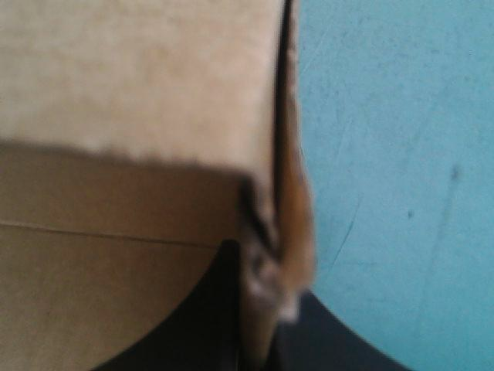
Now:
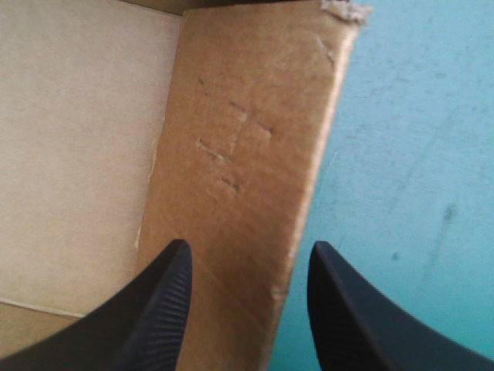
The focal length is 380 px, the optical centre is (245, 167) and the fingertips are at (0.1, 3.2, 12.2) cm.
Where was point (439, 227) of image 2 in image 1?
[448, 186]
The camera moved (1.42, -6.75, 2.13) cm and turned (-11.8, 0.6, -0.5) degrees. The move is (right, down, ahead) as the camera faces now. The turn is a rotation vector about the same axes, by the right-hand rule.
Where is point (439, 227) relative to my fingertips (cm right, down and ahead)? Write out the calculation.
In image 1: (448, 186)
Lens distortion: small
Without the rotation = (448, 186) rotated by (11.8, -0.6, 0.5) degrees = (445, 109)
Disparity in y = 109 - 227 = -118 px
Pixels from centre = 109 - 167 = -58 px
Depth = (focal length * move down - pixels from centre * move ahead) / disparity = (380 * (-6.75) - (-58) * 2.13) / (-118) = (-2565 - (-123.54)) / (-118) = -2441.46 / (-118) = 20.7 cm
Right of the camera ~ 10.4 cm
Down from the camera ~ 3.2 cm
Offset = (right, down, depth) - fingertips = (10.4, 3.2, 20.7) - (0.1, 3.2, 12.2) = (10.3, 0.0, 8.5) cm
Between the fingers? no
